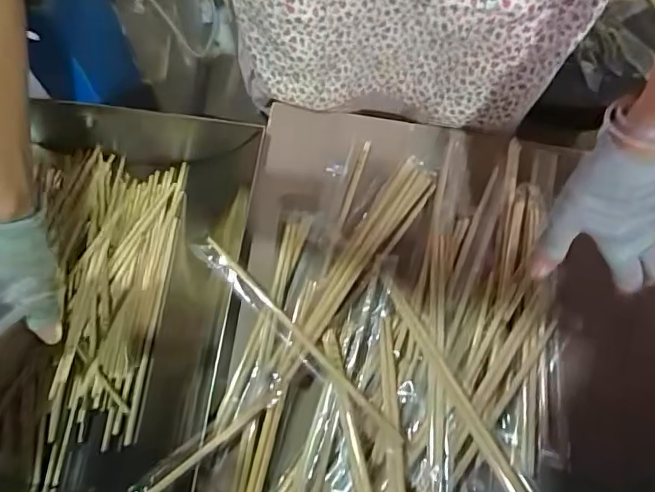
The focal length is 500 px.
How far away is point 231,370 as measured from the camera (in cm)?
43.5

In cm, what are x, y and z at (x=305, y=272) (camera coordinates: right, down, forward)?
(-2.1, 2.5, 46.6)

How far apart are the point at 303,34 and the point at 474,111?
18.8cm

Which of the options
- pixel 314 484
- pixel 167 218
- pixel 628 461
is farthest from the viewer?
pixel 167 218

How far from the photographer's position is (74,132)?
58.4 cm

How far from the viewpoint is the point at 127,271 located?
0.540 m

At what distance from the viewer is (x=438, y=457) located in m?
0.389

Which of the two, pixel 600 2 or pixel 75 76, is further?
pixel 75 76

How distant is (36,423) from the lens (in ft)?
1.583

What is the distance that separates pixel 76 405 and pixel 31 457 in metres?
0.058

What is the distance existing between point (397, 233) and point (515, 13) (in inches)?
8.44

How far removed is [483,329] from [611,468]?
7.09 inches

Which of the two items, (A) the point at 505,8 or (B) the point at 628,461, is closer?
(A) the point at 505,8

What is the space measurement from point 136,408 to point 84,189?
241 millimetres

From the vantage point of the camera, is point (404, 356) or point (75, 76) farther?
point (75, 76)

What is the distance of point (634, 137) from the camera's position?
1.054 feet

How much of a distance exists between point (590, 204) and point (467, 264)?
5.17 inches

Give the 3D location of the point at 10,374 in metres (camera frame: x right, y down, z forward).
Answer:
(-0.310, 0.126, 0.484)

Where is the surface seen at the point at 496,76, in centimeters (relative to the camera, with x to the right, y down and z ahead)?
(16.0, -16.0, 46.9)

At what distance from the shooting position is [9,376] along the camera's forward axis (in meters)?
0.483

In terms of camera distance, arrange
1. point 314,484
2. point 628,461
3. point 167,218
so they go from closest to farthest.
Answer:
point 314,484
point 628,461
point 167,218

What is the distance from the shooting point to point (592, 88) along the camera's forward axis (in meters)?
0.809

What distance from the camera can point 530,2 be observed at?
1.335 ft
